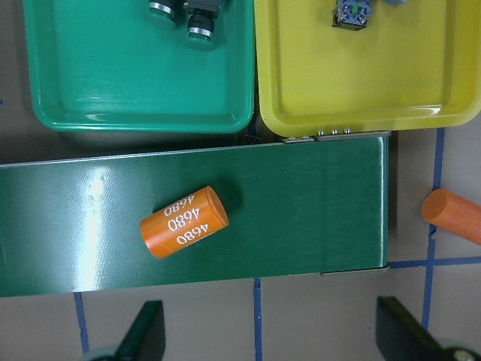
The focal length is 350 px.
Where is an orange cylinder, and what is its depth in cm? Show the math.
Position in the image: (196, 216)
Opposite edges: (145, 242), (221, 203)
Size in pixels = √((221 − 145)² + (242 − 203)²) = 85 px
Real size ≈ 8.8 cm
Distance from the camera = focal length × real size / size in pixels = 350 × 8.8 / 85 = 36.2 cm
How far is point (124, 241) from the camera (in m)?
0.388
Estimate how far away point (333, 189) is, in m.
0.380
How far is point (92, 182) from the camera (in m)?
0.374
